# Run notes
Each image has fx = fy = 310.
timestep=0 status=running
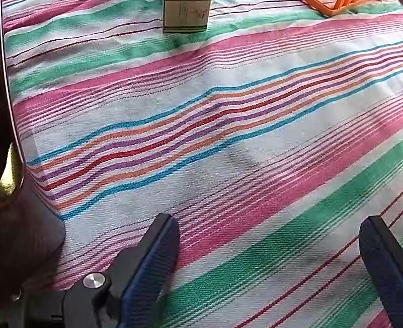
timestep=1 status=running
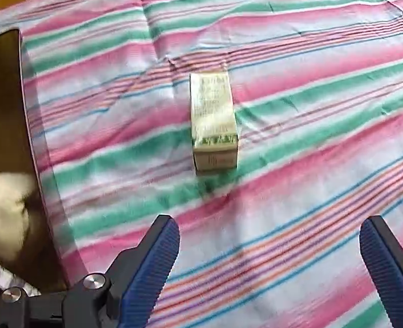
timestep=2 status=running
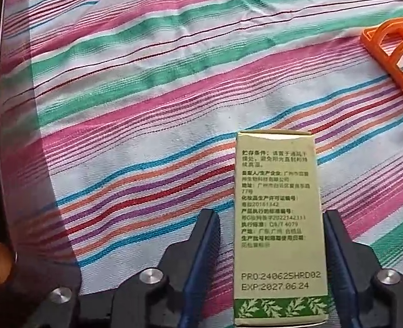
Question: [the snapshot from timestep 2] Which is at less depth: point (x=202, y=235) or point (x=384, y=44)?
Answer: point (x=202, y=235)

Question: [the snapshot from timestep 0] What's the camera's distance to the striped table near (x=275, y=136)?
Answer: around 0.157 meters

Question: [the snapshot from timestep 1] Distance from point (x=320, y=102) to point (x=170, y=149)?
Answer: around 0.137 meters

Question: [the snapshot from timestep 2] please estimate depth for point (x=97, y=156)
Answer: around 0.147 meters

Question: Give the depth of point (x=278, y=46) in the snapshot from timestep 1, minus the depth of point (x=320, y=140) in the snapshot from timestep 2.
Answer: 0.146 meters

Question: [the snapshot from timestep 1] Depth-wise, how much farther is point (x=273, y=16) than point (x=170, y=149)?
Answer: around 0.090 meters

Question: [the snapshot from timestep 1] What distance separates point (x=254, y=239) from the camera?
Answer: around 0.193 meters

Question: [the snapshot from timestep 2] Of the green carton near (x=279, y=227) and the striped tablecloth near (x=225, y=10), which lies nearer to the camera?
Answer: the green carton

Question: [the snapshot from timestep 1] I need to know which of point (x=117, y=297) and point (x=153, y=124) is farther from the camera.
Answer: point (x=153, y=124)

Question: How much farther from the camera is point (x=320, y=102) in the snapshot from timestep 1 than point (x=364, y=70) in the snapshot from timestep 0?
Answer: 0.054 meters

